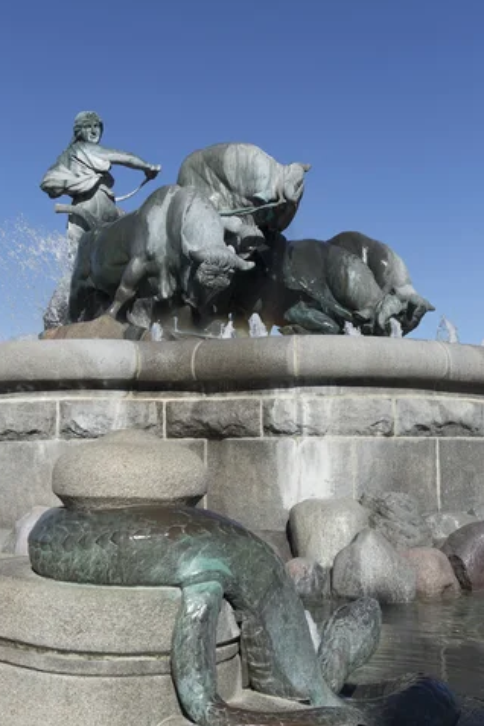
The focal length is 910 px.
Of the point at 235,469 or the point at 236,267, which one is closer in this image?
the point at 235,469

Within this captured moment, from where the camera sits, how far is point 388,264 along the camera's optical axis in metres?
9.83

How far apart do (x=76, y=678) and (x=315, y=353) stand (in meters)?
4.56

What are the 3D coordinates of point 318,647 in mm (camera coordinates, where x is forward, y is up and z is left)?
(2804, -882, -238)

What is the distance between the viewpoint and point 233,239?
30.8 ft

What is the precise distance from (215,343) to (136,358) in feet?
2.09

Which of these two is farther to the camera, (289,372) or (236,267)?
(236,267)

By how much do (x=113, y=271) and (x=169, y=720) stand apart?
25.0ft

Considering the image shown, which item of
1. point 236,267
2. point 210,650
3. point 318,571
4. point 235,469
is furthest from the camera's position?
point 236,267

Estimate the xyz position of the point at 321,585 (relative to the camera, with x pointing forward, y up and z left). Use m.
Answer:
(5.49, -1.35, -0.48)

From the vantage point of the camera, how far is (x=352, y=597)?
530 cm

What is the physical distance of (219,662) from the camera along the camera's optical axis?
2155mm

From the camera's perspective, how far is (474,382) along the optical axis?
704 centimetres

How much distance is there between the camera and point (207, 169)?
374 inches

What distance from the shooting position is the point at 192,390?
274 inches

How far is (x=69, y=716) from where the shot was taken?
2007 mm

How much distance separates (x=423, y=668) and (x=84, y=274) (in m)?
6.75

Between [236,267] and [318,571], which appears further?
[236,267]

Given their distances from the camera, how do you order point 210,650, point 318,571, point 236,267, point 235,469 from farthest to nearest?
point 236,267 > point 235,469 > point 318,571 > point 210,650

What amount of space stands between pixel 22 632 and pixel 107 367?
15.9ft

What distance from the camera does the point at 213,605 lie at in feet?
6.80

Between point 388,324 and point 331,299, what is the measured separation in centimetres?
72

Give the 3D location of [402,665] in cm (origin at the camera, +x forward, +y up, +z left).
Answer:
(395, -132, -70)
